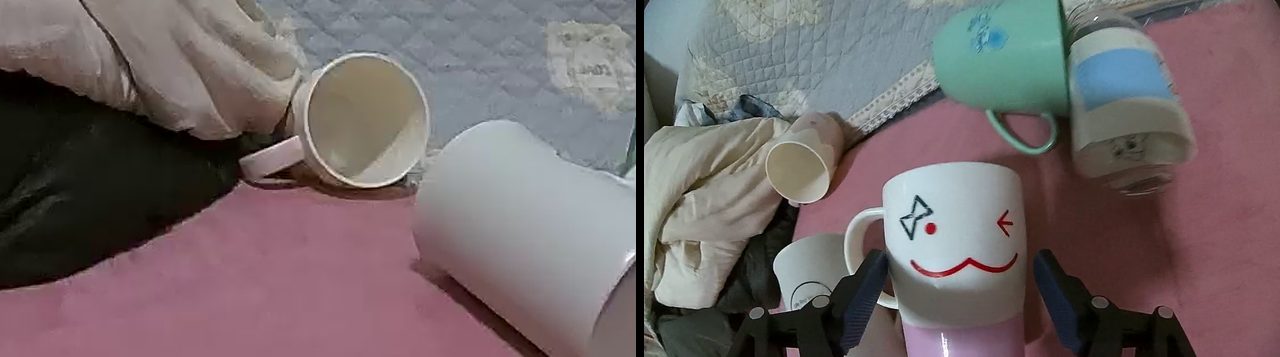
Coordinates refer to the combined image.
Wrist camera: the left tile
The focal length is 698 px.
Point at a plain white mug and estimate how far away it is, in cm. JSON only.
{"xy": [562, 252], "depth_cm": 25.3}
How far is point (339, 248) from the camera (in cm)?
35.6
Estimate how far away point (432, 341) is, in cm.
28.1
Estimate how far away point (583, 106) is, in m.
0.577
